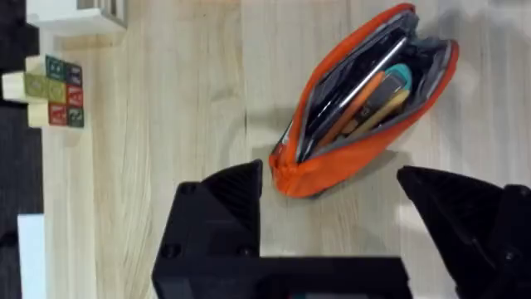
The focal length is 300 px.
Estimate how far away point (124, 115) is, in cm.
42.7
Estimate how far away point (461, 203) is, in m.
0.165
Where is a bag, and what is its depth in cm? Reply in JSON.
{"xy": [318, 156], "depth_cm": 27.6}
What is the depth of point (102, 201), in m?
0.433
